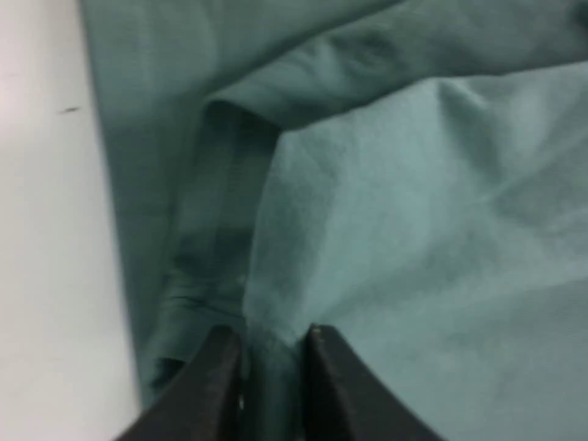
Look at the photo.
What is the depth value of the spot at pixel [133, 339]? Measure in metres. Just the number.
0.216
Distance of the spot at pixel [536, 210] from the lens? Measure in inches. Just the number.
7.7
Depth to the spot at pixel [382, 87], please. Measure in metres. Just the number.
0.196
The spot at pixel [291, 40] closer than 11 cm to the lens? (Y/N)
N.
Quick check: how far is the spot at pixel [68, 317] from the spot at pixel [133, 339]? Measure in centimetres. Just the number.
2.8
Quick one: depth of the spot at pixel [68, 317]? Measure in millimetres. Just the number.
215
